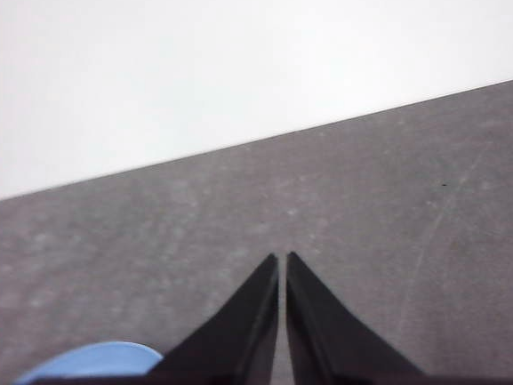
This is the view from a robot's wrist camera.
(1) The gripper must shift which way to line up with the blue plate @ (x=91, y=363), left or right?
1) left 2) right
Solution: 1) left
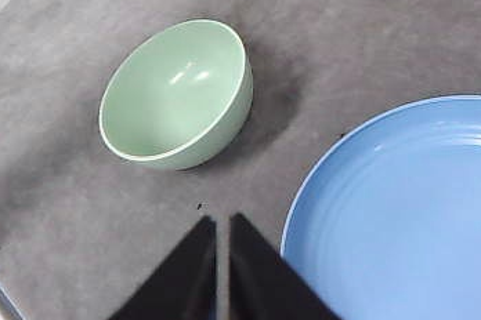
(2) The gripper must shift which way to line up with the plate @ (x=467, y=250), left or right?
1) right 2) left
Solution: 1) right
